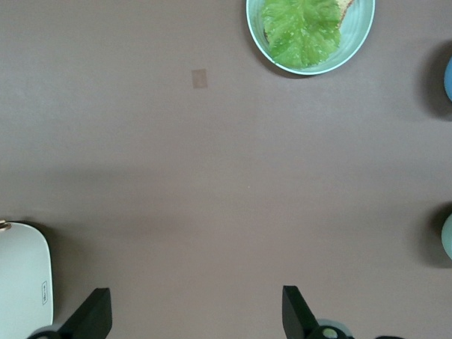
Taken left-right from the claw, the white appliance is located 28.6 centimeters left.
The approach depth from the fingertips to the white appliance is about 24.6 centimeters.
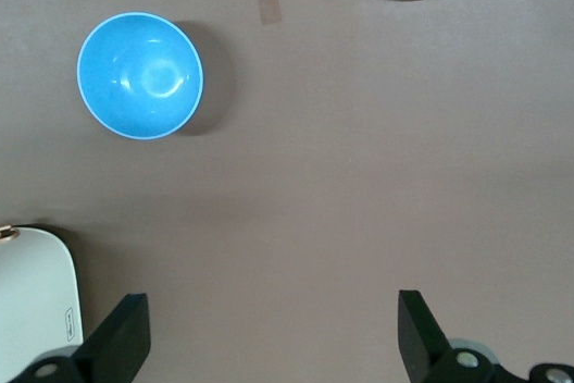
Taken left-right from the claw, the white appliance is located 28.6 centimeters left.
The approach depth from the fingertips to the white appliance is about 25.5 centimeters.
